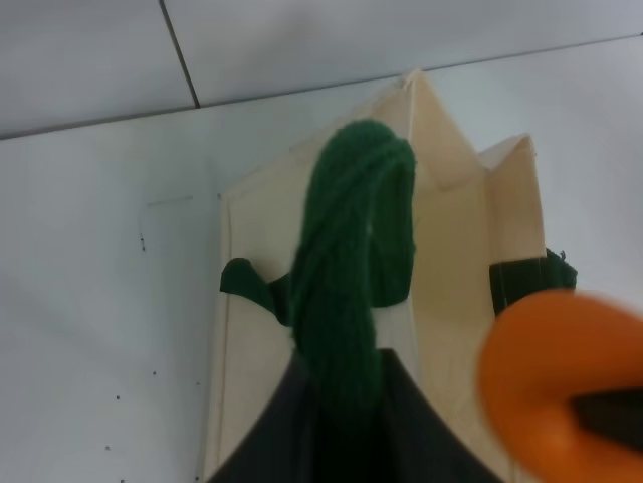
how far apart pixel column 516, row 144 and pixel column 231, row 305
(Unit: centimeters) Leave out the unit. 27.0
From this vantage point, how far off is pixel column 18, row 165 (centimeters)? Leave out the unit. 53.2
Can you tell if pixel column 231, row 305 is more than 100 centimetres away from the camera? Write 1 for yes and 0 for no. 0
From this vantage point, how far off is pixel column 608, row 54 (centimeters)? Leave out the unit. 54.8
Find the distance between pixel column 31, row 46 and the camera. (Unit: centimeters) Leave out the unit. 47.1
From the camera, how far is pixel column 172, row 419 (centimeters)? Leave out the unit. 47.5
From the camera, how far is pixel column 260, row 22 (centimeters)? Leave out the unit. 48.1
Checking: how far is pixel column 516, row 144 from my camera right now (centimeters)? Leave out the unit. 51.1
